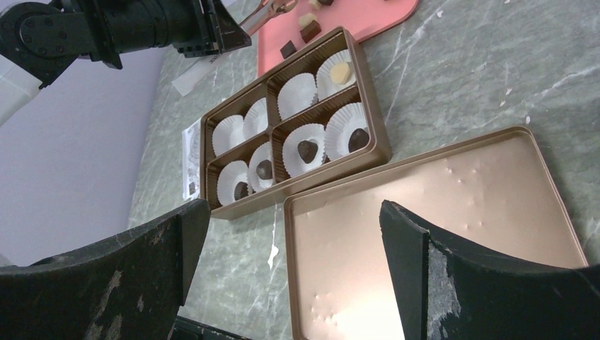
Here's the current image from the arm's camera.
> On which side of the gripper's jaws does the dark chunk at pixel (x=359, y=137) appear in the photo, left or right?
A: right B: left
A
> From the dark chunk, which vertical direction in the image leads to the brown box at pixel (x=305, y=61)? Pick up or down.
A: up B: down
A
